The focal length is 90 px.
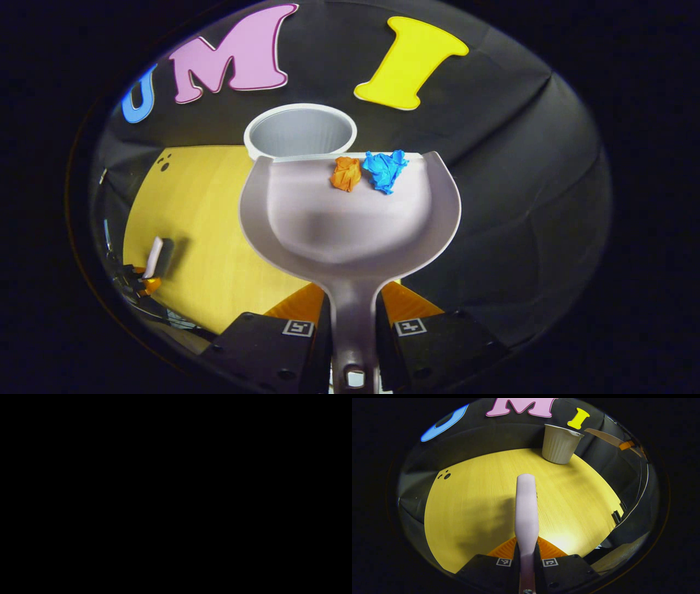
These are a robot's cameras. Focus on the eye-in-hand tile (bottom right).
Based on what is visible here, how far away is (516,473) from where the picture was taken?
0.369 metres

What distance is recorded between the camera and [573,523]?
25.3 cm

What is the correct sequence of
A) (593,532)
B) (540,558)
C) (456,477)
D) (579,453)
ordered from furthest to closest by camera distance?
(579,453) → (456,477) → (593,532) → (540,558)

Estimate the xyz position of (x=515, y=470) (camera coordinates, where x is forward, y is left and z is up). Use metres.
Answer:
(0.381, 0.047, 0.145)

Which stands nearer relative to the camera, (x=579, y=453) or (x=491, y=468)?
(x=491, y=468)

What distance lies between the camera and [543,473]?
0.382 m

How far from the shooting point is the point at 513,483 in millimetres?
334

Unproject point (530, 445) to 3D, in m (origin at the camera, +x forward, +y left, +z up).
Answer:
(0.502, -0.032, 0.407)

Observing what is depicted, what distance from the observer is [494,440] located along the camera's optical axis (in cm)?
37.4

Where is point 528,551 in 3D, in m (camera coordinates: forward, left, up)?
(0.101, -0.004, -0.086)

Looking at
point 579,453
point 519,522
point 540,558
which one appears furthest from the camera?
point 579,453

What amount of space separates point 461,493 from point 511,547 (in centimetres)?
32.4

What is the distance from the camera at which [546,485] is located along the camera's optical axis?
34.1 cm

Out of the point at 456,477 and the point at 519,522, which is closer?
the point at 519,522

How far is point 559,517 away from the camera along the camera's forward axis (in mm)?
265

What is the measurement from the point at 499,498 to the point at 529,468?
8.61 inches

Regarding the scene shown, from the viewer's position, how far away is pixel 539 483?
0.342m

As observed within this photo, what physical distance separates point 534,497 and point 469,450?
0.531 metres

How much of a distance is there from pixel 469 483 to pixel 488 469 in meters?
0.125

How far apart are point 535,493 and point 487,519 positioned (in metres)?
0.189

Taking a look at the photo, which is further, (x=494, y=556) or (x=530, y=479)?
(x=530, y=479)

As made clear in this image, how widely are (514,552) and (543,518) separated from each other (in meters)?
0.182

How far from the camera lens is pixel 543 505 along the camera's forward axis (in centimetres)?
28.9
